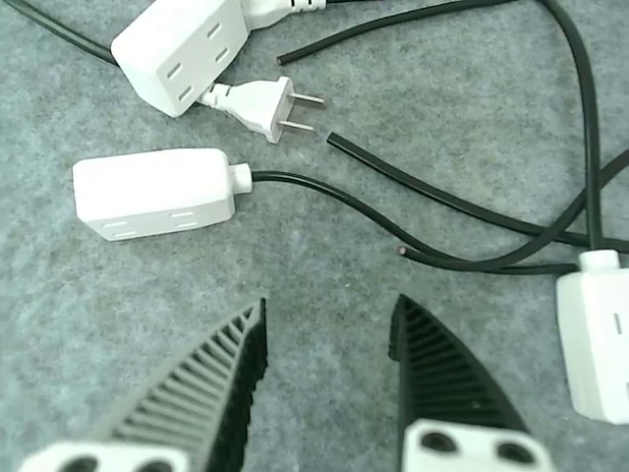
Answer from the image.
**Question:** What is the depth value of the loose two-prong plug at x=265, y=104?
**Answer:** 17.3 cm

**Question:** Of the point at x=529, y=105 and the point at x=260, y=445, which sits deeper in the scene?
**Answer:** the point at x=529, y=105

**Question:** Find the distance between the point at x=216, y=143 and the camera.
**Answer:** 18.3 cm

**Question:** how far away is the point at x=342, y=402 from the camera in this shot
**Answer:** 15.7 cm

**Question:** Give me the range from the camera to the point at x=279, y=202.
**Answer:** 17.6 cm

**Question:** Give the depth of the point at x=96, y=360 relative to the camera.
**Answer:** 15.7 cm

